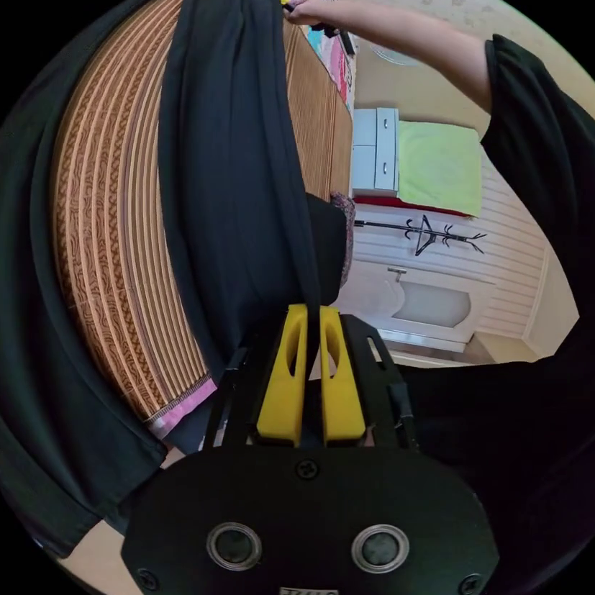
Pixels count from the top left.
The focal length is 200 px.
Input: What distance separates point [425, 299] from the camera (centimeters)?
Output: Maybe 243.2cm.
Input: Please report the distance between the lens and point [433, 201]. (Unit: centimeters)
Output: It's roughly 185.5cm from the lens.
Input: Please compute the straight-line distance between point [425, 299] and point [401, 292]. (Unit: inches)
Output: Roughly 14.1in in a straight line.
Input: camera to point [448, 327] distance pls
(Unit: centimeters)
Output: Roughly 240.9cm.
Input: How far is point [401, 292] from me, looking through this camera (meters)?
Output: Its depth is about 2.545m.
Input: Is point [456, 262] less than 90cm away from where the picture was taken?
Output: no
